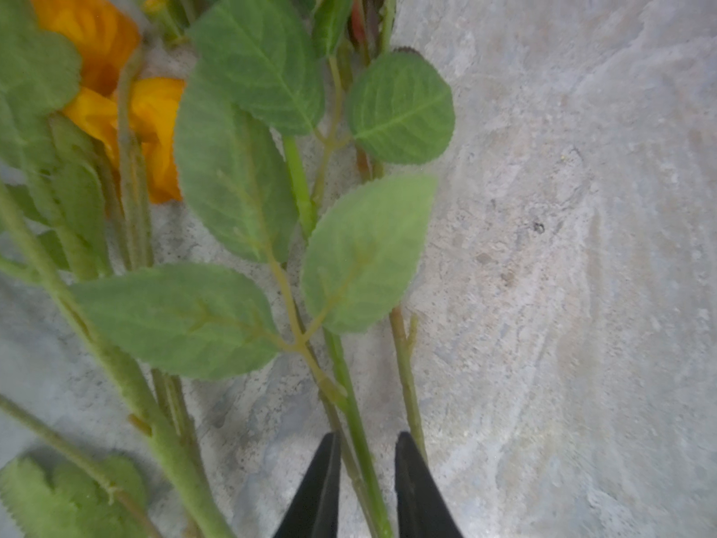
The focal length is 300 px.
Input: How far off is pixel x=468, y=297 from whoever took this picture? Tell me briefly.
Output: The distance between the lens and pixel x=468, y=297 is 12.9 centimeters.
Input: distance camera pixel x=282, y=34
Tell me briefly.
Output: The range from the camera to pixel x=282, y=34 is 8.7 centimeters.
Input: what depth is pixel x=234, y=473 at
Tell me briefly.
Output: Relative to the camera, pixel x=234, y=473 sits at a depth of 12.0 centimeters.
